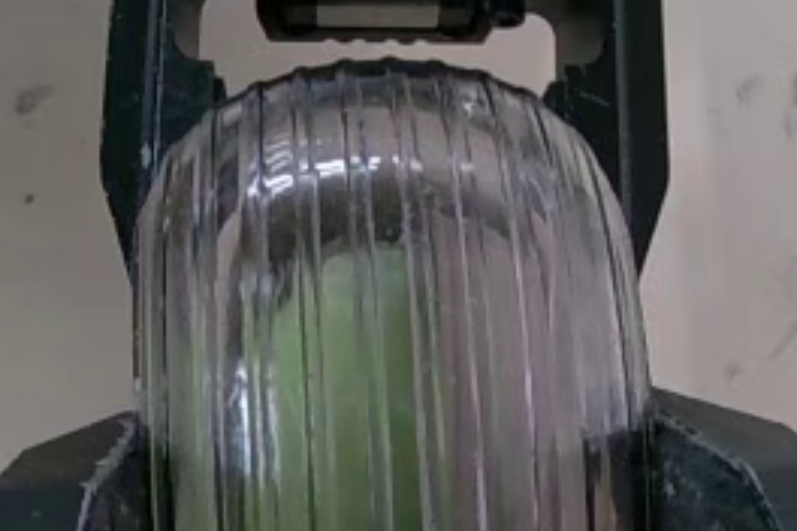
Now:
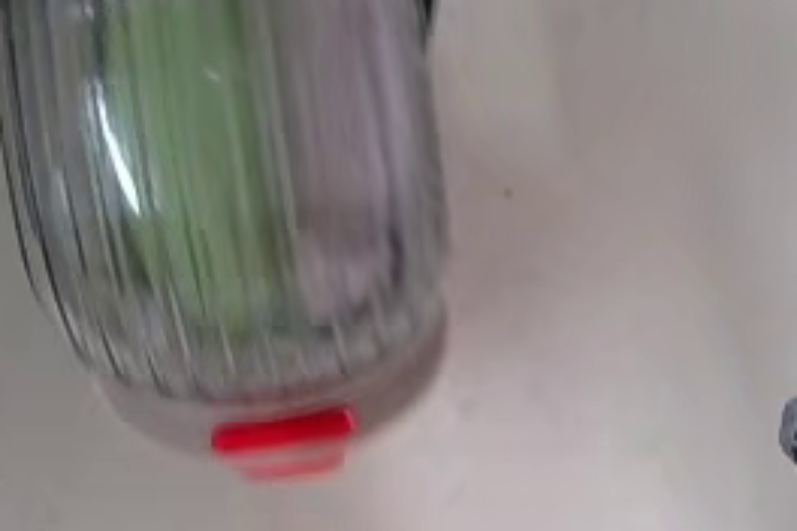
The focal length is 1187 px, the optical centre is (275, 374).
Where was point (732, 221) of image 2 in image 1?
out of view
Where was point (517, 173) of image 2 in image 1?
hidden
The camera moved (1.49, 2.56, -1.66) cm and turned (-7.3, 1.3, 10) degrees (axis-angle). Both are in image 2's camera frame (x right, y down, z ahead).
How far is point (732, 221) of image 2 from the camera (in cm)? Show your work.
Match in image 1: out of view, so can't triangulate
Depth: about 20.9 cm
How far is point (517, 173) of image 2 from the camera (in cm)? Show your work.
Match in image 1: hidden, so can't triangulate
Depth: about 21.2 cm
